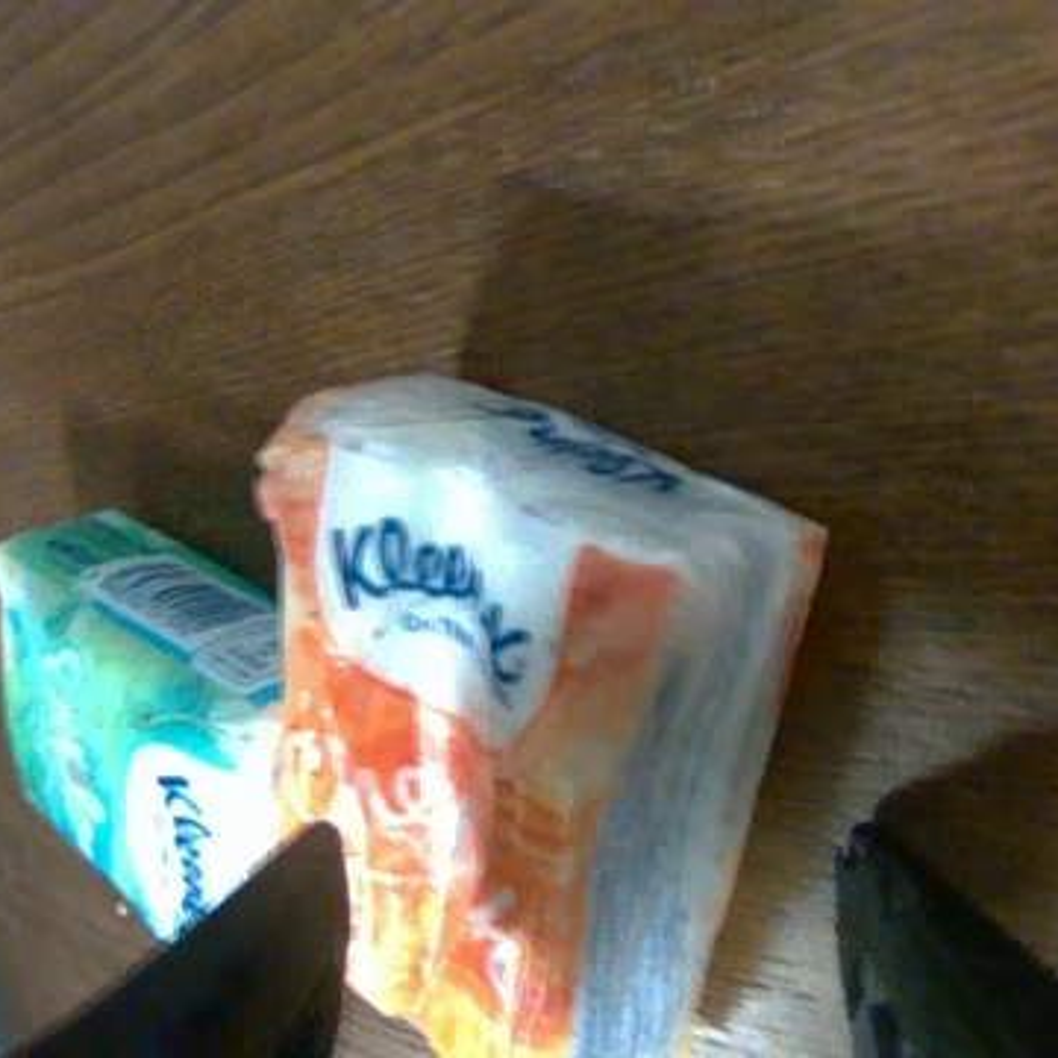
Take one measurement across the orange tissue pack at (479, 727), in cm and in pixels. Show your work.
Real size ≈ 5.0 cm
Edges: (285, 673), (752, 803)
Size in pixels = sqrt((752 - 285)^2 + (803 - 673)^2) = 485 px
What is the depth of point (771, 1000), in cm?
10.9
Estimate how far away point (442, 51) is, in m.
0.10
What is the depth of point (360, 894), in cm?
10.1
